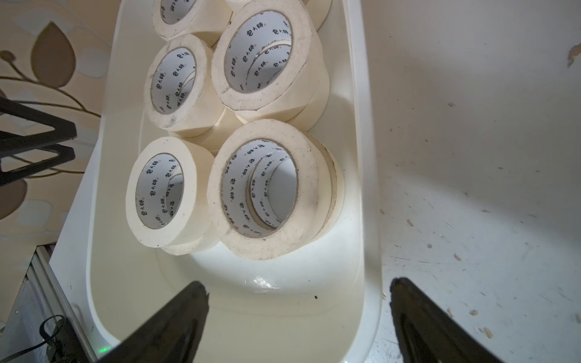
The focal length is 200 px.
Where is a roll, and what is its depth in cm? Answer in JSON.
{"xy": [275, 183], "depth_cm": 24.4}
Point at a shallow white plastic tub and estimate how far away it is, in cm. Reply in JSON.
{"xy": [295, 306], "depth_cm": 22.0}
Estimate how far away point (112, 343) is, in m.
0.21
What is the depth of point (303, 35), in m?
0.18
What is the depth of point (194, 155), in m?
0.22
